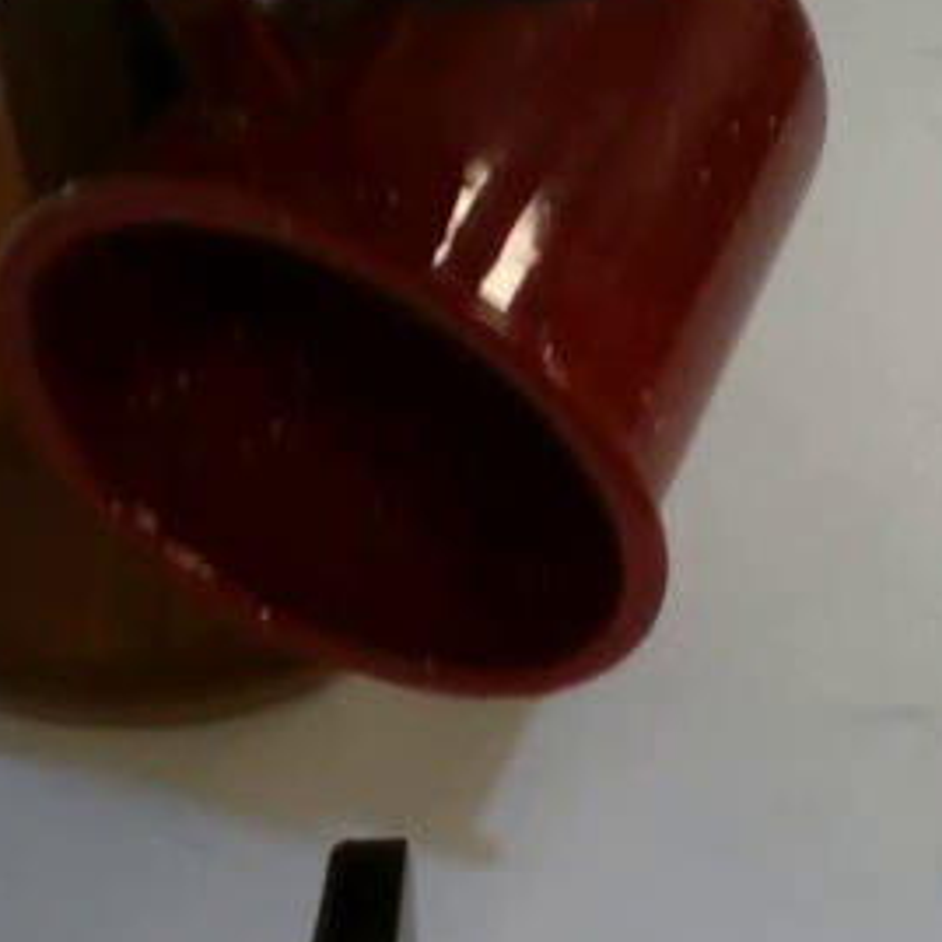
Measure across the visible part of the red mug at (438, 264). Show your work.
Actual size ≈ 8.3 cm
Edges: (128, 162), (724, 358)
Size in pixels = √((724 − 128)² + (358 − 162)²) = 627 px
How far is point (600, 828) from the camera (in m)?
0.352
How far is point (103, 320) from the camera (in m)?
0.306
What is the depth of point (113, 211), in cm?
26.2
